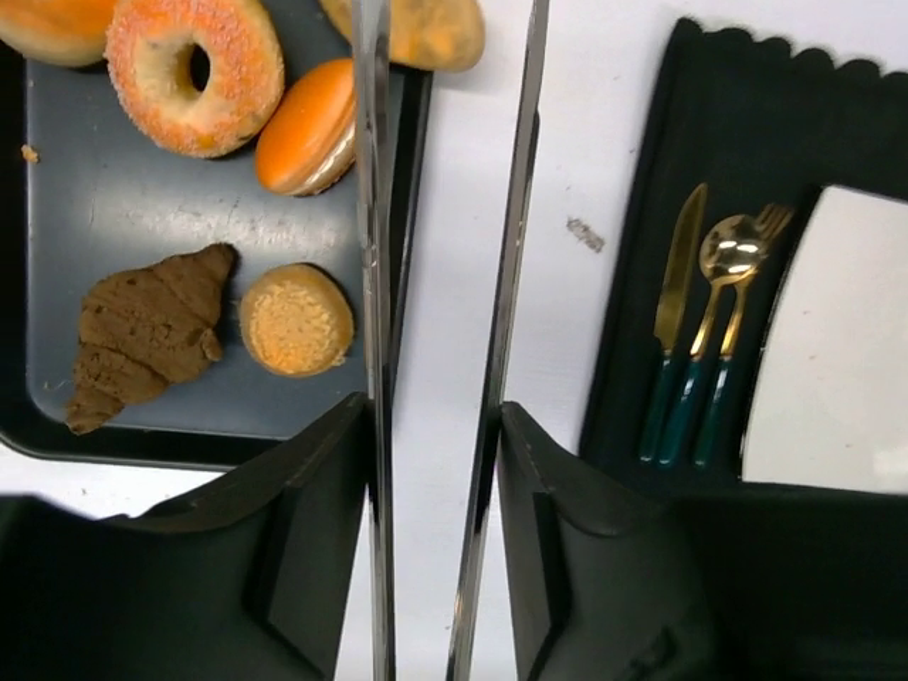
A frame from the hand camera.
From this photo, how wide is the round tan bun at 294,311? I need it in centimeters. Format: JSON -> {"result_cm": 6.3}
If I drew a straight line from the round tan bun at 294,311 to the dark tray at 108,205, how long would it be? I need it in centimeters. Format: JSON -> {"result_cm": 13.1}
